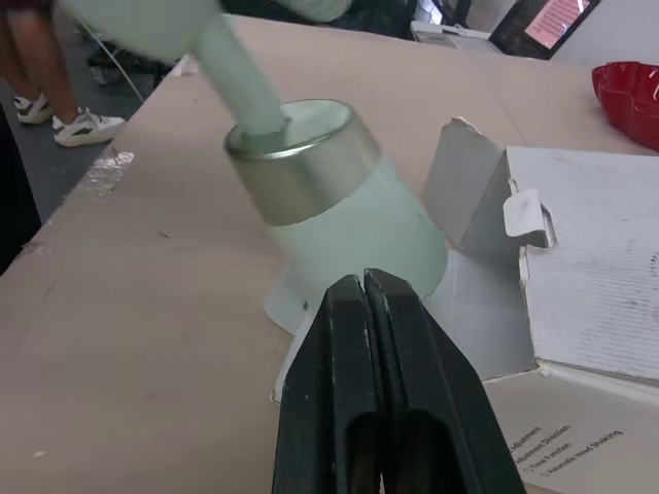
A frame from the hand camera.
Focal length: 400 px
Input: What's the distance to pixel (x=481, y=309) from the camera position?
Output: The camera is 9.7 inches from pixel (x=481, y=309).
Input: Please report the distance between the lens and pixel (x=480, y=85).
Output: Its depth is about 20.6 inches.
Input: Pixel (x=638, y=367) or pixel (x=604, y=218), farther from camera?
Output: Looks like pixel (x=604, y=218).
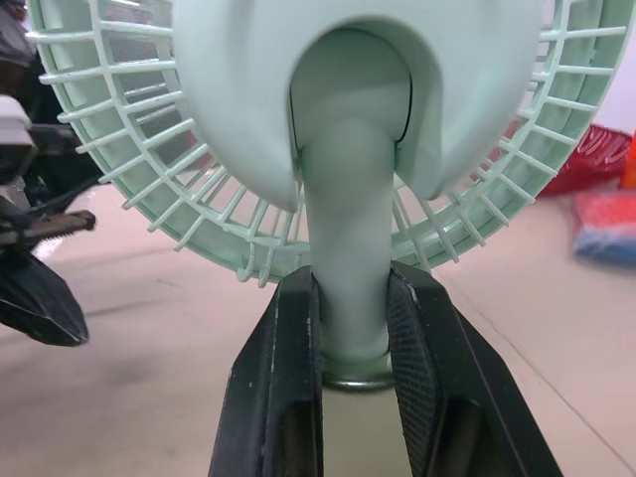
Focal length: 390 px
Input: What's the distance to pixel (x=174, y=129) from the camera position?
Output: The camera is 4.0 inches from pixel (x=174, y=129).
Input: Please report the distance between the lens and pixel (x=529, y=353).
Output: Its depth is about 9.7 inches.
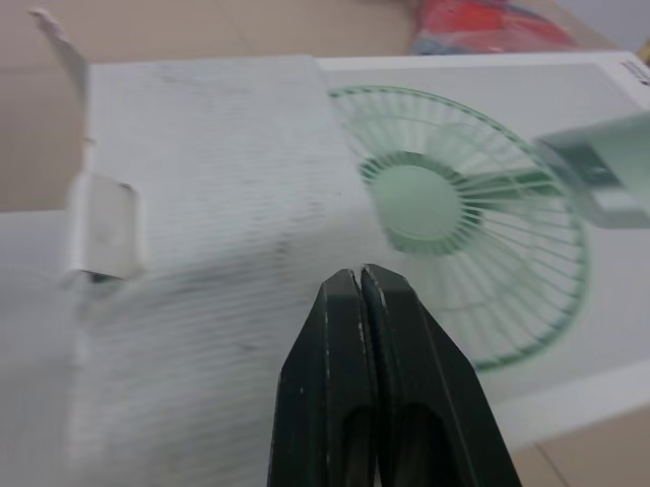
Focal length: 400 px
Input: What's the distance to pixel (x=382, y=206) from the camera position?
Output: The camera is 4.9 inches from pixel (x=382, y=206).
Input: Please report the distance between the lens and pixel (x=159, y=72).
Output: Its depth is about 5.5 inches.
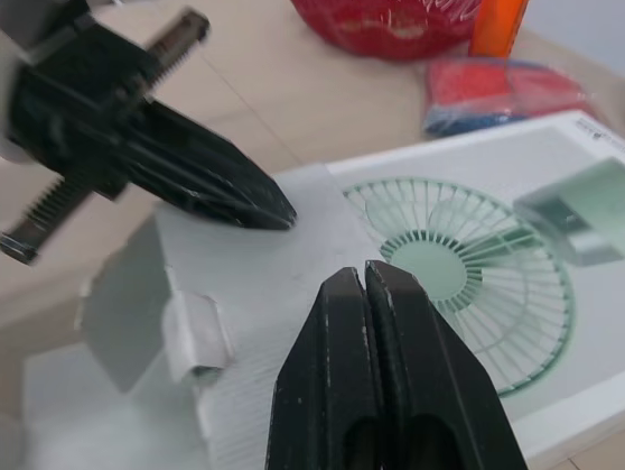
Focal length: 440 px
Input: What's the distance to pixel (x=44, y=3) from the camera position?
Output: The camera is 5.5 inches from pixel (x=44, y=3).
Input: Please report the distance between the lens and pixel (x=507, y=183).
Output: Its depth is about 8.4 inches.
